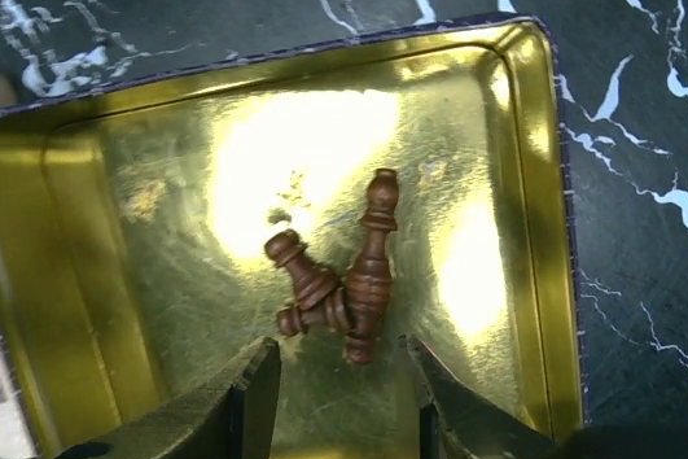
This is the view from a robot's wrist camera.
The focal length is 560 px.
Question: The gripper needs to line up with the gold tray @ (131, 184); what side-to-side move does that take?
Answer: 7.6 cm to the left.

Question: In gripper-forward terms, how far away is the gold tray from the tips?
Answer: About 7.7 cm.

